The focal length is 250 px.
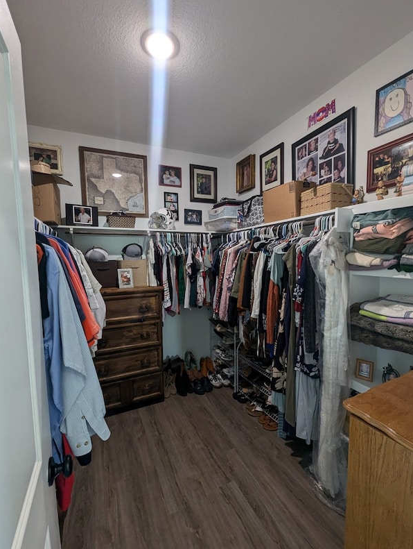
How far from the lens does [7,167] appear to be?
1.65 ft

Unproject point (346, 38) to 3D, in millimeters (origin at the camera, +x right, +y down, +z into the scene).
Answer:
(780, -1316, 1419)

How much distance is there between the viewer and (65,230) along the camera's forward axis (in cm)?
232

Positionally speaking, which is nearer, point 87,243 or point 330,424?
point 330,424

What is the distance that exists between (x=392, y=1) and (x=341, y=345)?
1733 millimetres

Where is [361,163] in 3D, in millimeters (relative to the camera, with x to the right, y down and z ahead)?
(1037, -741, 1690)

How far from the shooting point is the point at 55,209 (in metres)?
1.95

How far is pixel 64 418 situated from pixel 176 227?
7.61 feet

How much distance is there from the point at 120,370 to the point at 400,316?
7.11 ft

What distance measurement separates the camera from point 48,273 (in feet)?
2.99

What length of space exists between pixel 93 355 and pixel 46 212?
3.75 feet

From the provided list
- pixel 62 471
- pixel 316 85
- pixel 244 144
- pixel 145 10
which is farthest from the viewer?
pixel 244 144

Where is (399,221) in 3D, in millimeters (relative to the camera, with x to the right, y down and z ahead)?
(951, -258, 1242)

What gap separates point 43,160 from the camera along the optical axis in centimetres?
232

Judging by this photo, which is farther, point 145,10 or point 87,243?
point 87,243

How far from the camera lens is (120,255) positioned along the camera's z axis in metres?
2.67

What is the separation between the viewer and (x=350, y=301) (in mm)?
1524

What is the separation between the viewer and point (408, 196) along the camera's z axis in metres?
1.21

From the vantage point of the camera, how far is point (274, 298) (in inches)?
69.6

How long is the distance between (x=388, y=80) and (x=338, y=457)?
226 centimetres

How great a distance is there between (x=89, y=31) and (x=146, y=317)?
200 cm

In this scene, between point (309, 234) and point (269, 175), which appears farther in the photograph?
point (269, 175)

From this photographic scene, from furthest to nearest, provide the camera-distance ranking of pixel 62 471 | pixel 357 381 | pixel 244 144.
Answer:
pixel 244 144
pixel 357 381
pixel 62 471
